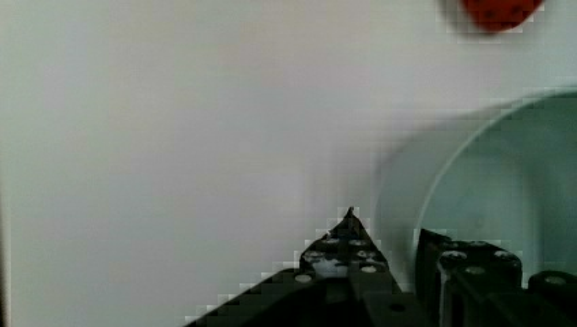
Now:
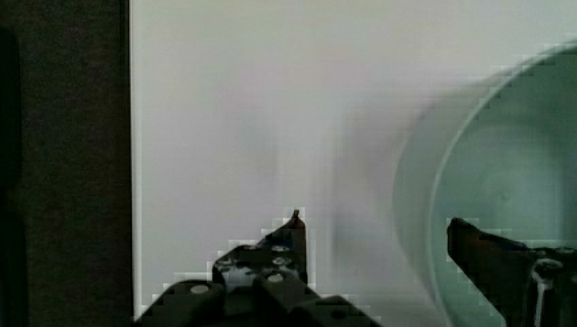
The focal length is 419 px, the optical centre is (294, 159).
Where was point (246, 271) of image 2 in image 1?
on the gripper
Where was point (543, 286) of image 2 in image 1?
on the gripper
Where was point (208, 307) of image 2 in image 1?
on the gripper
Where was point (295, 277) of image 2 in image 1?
on the gripper
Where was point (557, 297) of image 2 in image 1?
on the gripper
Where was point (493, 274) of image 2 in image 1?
on the gripper
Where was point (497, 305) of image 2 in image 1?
on the gripper
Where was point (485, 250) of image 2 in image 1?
on the gripper
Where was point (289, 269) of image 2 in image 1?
on the gripper
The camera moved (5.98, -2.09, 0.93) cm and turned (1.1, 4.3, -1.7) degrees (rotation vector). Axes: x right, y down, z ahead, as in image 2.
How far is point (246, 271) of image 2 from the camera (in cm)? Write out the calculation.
Match in image 1: it moves with the camera, so can't triangulate
Depth by eye ≈ 11.7 cm
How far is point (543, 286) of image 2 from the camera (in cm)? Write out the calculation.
Match in image 1: it moves with the camera, so can't triangulate
Depth by eye ≈ 11.3 cm
